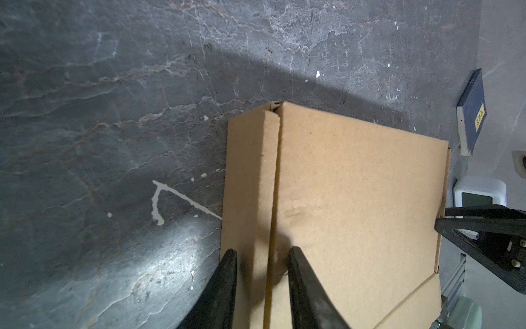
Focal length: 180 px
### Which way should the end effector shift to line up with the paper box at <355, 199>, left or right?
right

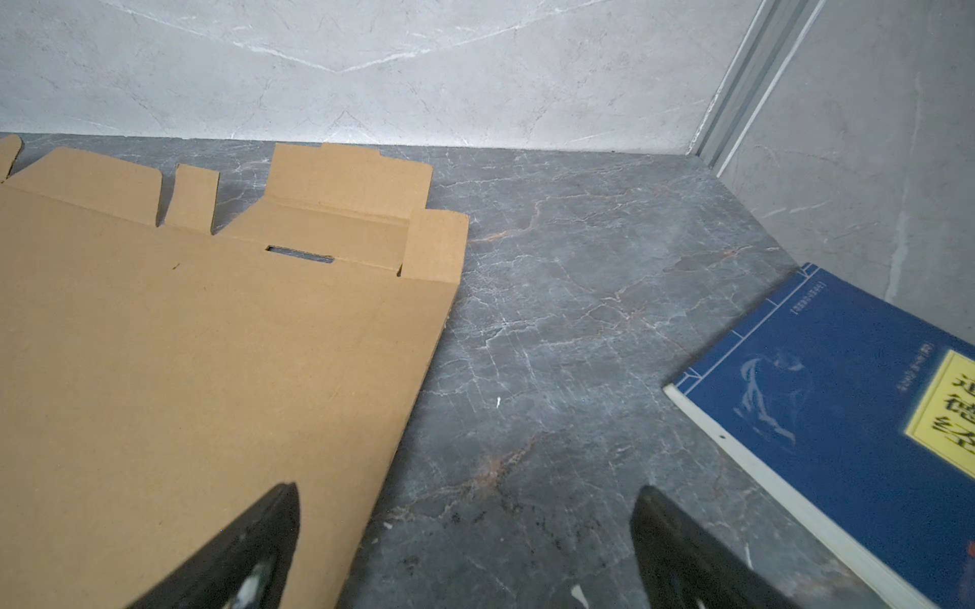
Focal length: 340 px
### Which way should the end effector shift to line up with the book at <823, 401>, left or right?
right

